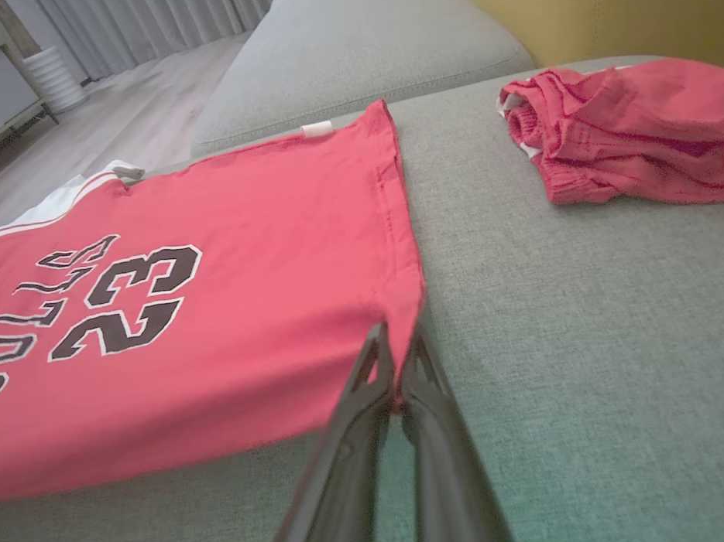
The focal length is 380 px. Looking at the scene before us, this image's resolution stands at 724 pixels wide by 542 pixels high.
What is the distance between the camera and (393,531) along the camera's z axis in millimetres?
133

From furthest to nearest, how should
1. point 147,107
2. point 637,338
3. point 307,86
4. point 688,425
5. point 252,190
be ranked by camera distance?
point 147,107, point 307,86, point 252,190, point 637,338, point 688,425

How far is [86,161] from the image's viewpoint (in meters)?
1.855

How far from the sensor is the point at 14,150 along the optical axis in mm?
2479

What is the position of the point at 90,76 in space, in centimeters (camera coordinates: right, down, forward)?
(-232.6, -167.6, 352.9)

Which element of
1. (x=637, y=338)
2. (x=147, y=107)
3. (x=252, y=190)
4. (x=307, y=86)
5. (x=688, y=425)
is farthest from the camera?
(x=147, y=107)

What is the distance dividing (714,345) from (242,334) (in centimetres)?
21.1

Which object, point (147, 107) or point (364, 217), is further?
point (147, 107)

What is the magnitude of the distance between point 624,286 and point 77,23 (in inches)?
172.56

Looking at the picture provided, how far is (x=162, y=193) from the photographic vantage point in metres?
0.347

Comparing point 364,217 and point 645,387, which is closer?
point 645,387

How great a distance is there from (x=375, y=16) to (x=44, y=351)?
76.0 centimetres

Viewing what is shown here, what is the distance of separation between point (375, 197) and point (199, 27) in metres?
3.832

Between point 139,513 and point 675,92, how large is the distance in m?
0.387

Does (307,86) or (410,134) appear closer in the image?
(410,134)

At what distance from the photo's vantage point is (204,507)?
0.512ft

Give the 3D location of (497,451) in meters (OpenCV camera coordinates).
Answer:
(0.053, 0.071, 0.140)

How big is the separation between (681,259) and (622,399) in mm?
85

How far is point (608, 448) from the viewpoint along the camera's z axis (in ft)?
0.426

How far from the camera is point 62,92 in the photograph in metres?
2.829

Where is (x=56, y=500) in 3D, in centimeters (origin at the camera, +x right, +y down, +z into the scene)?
(-14.4, 10.8, 17.6)

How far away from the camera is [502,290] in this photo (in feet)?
0.611

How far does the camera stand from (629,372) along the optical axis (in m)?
0.145
